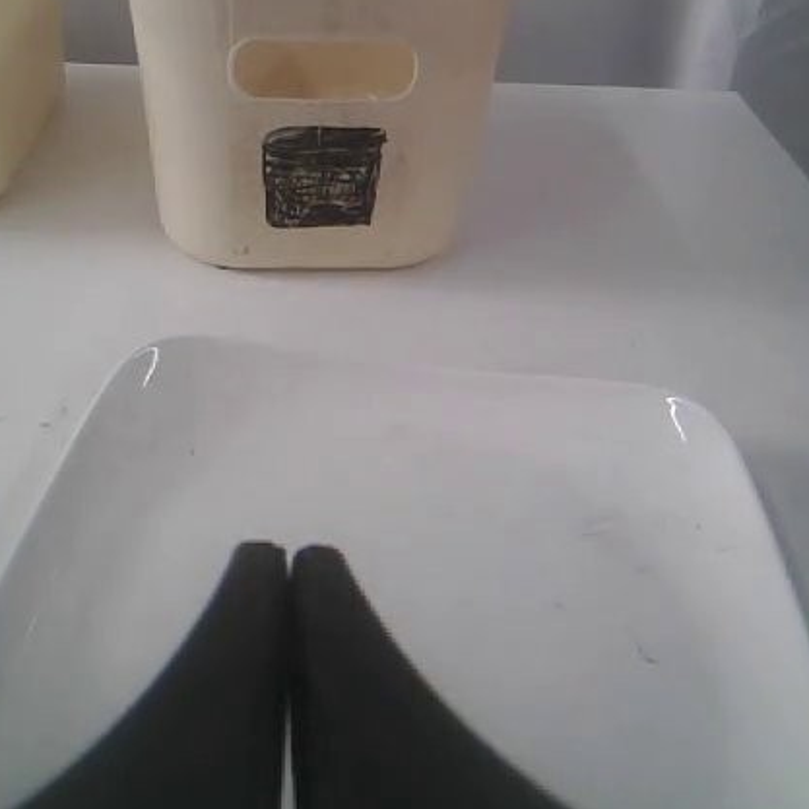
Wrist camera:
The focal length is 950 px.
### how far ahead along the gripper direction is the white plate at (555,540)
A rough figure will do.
8 in

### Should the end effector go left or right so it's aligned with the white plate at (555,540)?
right

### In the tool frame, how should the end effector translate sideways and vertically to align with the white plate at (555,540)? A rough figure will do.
4 in right / 4 in down

